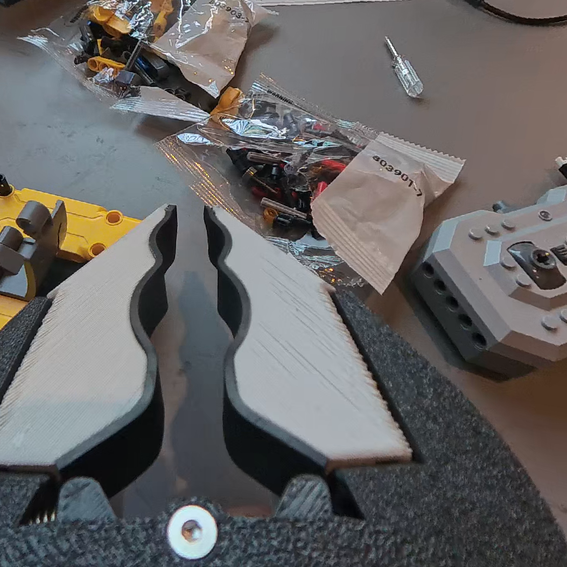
Checking: how far is the spot at pixel (352, 184) from my camera right now?
(A) 12.1 cm (B) 19.2 cm
=> B
Nearer to camera: the spot at pixel (526, 225), or the spot at pixel (387, 533)?
(A) the spot at pixel (387, 533) (B) the spot at pixel (526, 225)
=> A
Camera distance of the spot at pixel (460, 352)?
(A) 31.4 cm (B) 11.8 cm (C) 51.2 cm (D) 19.2 cm
=> D
I'd like the distance from the camera to the spot at pixel (368, 410).
(A) 3.6 cm (B) 35.7 cm (C) 7.7 cm (D) 16.5 cm
=> C
